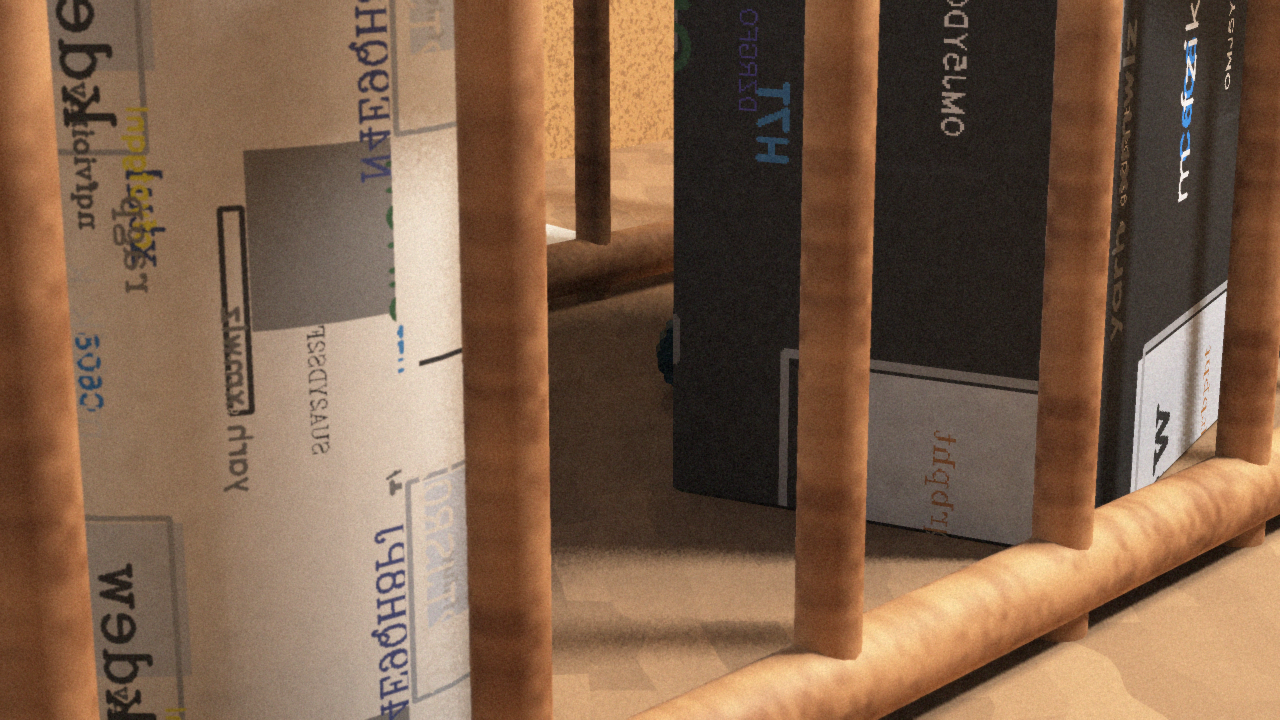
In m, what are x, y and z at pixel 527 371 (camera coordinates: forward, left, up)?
(0.173, 0.009, -0.001)

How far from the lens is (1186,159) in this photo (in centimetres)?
29.9

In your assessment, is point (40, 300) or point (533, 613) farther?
point (533, 613)

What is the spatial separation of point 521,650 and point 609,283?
0.250 metres

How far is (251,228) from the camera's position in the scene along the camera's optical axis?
18.3 centimetres

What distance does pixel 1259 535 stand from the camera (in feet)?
0.923

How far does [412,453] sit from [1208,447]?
16.9cm

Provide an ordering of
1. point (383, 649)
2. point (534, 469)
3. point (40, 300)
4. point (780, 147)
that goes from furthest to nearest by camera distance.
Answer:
1. point (780, 147)
2. point (383, 649)
3. point (534, 469)
4. point (40, 300)

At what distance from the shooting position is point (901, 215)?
27.7cm

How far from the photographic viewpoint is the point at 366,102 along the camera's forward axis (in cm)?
18.6

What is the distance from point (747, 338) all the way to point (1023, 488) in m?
0.044

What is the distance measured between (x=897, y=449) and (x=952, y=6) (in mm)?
61

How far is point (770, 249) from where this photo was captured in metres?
0.287

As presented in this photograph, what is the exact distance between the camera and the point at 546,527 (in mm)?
178

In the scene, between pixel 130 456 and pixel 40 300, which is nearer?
pixel 40 300

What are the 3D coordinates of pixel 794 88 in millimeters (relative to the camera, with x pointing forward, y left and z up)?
(280, -21, 37)

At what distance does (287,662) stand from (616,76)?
0.433 meters

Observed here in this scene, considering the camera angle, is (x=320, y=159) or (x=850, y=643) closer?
(x=320, y=159)

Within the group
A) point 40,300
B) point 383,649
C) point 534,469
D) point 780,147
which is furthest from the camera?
point 780,147

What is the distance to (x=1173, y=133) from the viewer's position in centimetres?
29.1

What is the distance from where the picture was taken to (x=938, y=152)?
0.893 ft

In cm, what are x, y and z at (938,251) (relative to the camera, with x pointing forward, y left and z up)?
(27.5, -4.0, 1.4)

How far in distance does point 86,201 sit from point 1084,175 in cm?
11.3
